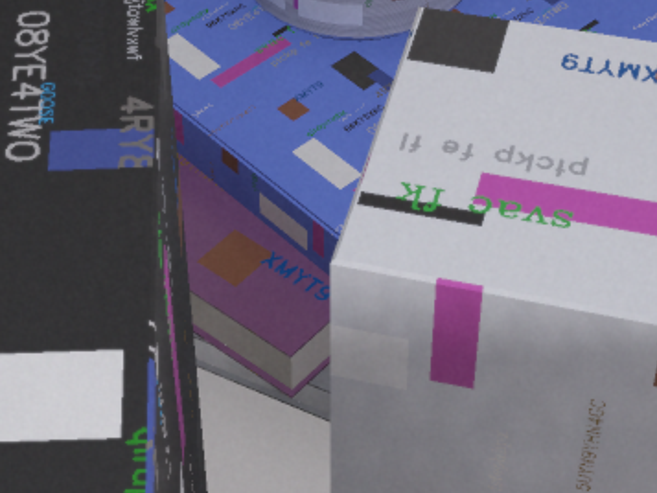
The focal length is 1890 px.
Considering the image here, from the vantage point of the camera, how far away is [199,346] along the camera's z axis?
0.557m

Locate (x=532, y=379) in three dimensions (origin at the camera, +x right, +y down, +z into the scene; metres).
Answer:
(0.036, 0.024, 0.340)

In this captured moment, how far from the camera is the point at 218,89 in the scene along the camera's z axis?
1.853 ft

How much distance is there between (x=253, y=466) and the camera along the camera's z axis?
0.553 m

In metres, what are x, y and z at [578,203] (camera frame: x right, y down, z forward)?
(0.044, -0.008, 0.339)

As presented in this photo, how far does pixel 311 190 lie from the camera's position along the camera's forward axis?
53.6 centimetres

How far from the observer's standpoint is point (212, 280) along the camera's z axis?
540 mm

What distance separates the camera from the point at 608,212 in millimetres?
338

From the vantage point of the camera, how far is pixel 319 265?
1.778 feet

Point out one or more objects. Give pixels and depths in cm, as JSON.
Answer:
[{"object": "box", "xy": [525, 407], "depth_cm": 34.6}]

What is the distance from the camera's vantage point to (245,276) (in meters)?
0.540
